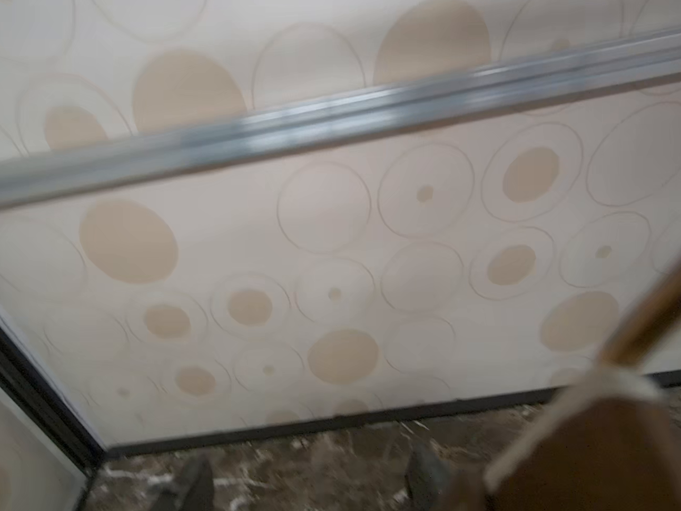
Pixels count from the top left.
Answer this for the image: point [440, 298] closer to the camera than point [308, 147]? Write 1 for yes and 0 for no.
0
How far is point [65, 446] from where the picture was taken?
49.8 centimetres
Depth to point [356, 362], please.
51.7 centimetres
